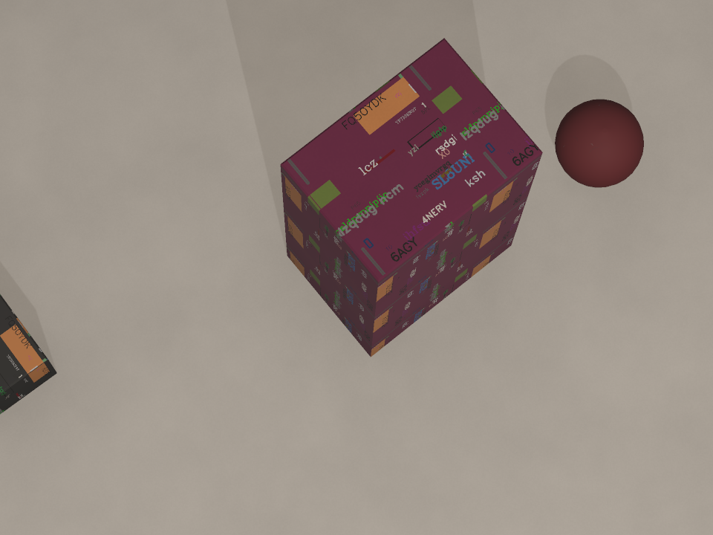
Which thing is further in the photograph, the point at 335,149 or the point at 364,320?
the point at 364,320

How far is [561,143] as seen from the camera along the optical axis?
1.05 meters

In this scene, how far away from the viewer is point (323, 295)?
1.05 meters

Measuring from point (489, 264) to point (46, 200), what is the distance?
0.22 m

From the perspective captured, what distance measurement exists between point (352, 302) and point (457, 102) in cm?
12.1

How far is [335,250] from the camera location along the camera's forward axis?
3.077ft

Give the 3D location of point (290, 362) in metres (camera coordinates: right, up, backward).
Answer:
(-0.032, -0.046, -1.056)

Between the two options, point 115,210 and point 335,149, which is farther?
point 115,210

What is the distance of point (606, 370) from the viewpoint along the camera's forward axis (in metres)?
1.06

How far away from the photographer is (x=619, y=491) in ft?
3.42

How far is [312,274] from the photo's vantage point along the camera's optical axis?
1039mm

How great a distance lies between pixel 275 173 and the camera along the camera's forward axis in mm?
1078

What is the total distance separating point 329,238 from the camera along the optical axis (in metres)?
0.93

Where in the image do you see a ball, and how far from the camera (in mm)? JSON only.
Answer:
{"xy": [599, 143], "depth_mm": 1040}

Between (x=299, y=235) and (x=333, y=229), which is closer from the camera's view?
(x=333, y=229)

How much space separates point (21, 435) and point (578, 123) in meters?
0.30

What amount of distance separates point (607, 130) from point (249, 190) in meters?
0.18

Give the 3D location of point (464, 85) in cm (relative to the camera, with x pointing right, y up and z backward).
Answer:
(4.5, 7.6, -92.0)
